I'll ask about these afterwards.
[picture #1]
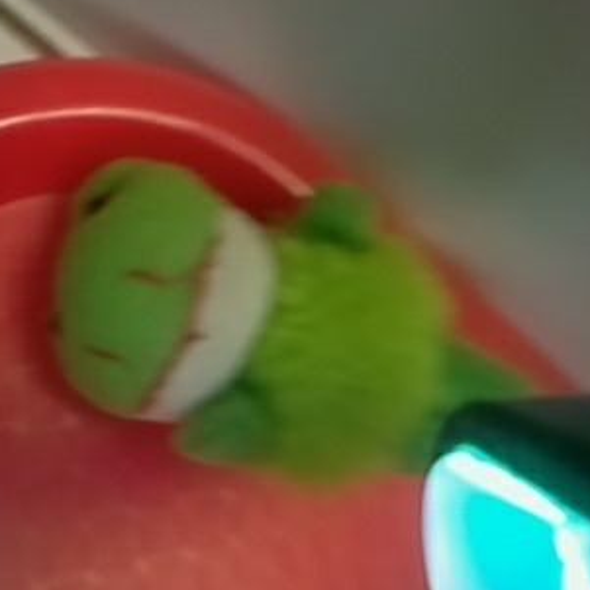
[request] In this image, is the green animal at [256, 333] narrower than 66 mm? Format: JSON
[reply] {"result": true}
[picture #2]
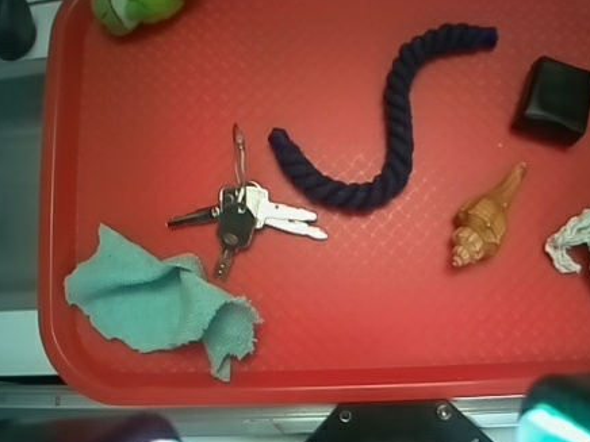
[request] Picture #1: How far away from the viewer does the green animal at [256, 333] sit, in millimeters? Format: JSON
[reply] {"result_mm": 87}
